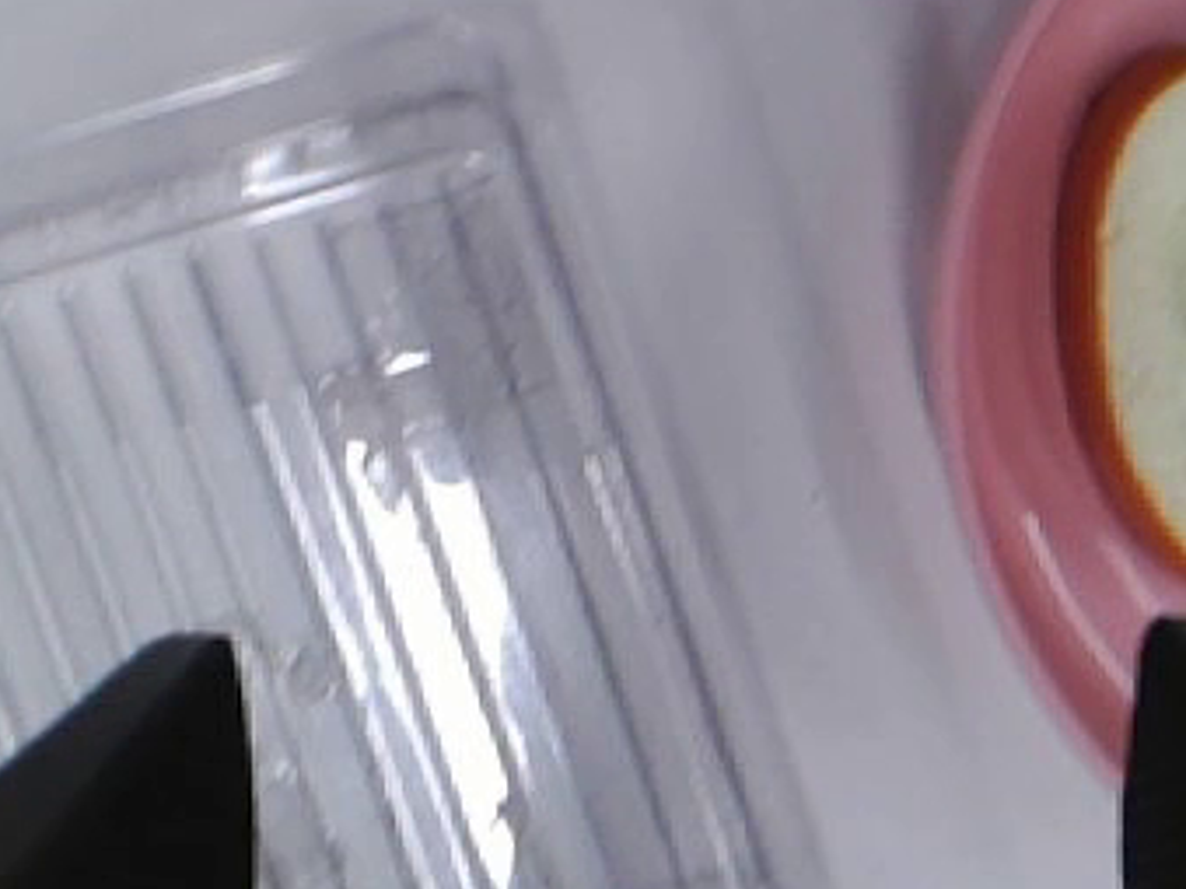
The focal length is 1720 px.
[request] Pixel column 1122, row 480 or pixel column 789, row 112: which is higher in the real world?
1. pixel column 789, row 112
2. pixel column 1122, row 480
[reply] 2
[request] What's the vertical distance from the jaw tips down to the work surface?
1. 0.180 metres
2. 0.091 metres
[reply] 1
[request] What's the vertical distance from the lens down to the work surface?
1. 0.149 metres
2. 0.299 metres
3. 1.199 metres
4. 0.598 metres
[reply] 2
